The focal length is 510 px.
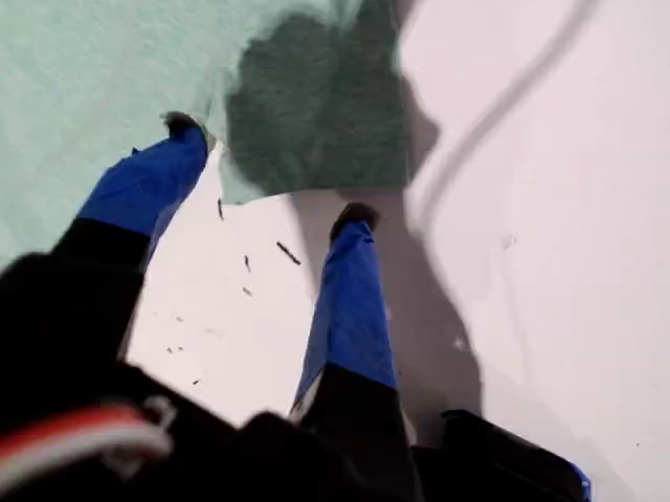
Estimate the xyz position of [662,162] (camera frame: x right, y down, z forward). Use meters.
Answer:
(0.110, -0.030, 0.173)

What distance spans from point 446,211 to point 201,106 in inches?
4.31

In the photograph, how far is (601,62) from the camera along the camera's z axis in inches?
6.55

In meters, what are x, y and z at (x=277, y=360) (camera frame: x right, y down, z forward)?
(-0.029, 0.058, 0.271)

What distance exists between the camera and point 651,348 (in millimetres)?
207

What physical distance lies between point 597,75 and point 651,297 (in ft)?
0.29

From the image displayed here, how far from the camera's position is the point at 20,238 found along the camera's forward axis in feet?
0.95

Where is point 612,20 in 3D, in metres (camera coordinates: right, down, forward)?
(0.087, -0.072, 0.160)

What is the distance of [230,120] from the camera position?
0.695ft

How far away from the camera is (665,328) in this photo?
0.20m

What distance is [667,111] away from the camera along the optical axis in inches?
6.52

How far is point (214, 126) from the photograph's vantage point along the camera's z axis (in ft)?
0.71

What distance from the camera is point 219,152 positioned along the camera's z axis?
221mm

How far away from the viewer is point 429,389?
0.820 ft
